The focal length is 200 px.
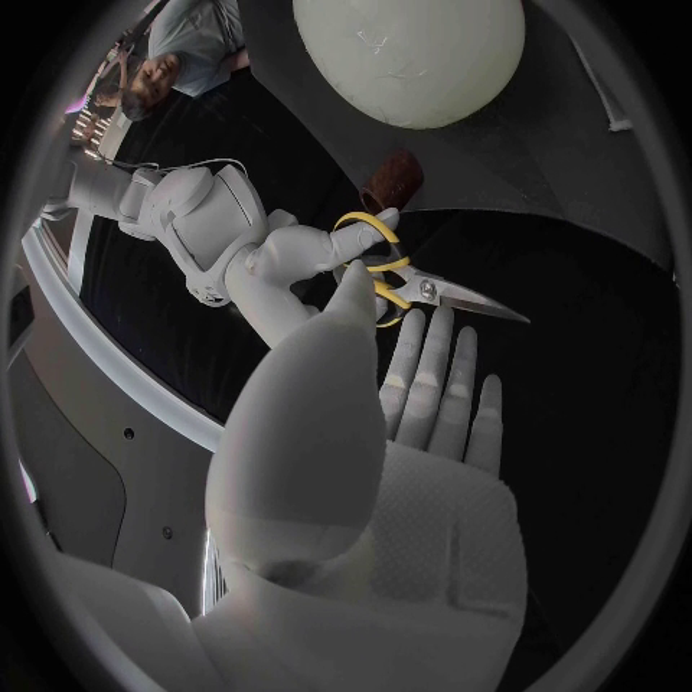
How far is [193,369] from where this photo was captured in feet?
4.23

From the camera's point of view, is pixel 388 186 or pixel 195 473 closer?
pixel 388 186

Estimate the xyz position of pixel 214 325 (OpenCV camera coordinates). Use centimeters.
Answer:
(-97.4, -11.3, 124.0)

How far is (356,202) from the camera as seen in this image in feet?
3.56

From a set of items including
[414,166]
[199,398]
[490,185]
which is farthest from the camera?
[199,398]

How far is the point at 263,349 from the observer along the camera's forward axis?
1395 mm

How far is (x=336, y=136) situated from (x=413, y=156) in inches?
11.04

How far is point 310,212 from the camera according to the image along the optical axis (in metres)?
1.08

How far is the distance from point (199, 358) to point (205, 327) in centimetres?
22.0

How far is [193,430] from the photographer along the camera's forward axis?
1.25 metres

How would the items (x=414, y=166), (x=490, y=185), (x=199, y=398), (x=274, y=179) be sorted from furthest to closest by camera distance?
(x=199, y=398) > (x=274, y=179) > (x=414, y=166) > (x=490, y=185)

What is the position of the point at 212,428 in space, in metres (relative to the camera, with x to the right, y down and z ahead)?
(-1.160, 0.584, 1.396)

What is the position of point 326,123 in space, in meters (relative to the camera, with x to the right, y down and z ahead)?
(-0.058, -0.489, 0.412)

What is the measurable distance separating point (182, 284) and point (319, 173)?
1108 mm

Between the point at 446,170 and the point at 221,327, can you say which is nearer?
the point at 446,170

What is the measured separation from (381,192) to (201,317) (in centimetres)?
143.0

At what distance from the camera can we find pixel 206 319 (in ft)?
3.97

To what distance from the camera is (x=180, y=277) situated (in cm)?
105.5

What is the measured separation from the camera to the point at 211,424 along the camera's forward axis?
140.5 centimetres

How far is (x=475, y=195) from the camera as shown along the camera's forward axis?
23.8cm

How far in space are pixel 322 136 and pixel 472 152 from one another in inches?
19.60

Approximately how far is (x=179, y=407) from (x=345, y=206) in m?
1.75

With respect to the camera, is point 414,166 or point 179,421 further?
point 179,421
